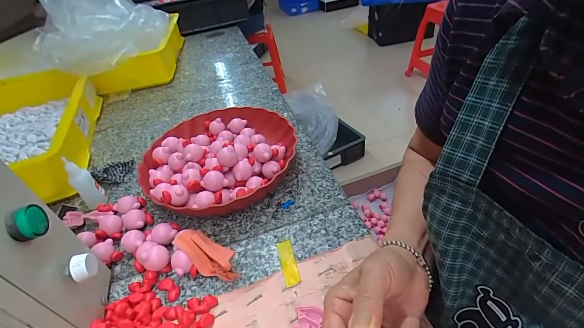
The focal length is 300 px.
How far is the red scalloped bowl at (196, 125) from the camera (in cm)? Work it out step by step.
Edge pixels: (138, 183), (296, 136)
Real size ≈ 26.5 cm
Size in pixels = √((296 − 138)² + (183 − 136)²) = 165 px
Depth = focal length × real size / size in pixels = 300 × 26.5 / 165 = 48.2 cm
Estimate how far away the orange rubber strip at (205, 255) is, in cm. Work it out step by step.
Edge pixels: (175, 237), (239, 276)
Real size ≈ 8.9 cm
Size in pixels = √((239 − 175)² + (276 − 237)²) = 75 px
Depth = focal length × real size / size in pixels = 300 × 8.9 / 75 = 35.6 cm
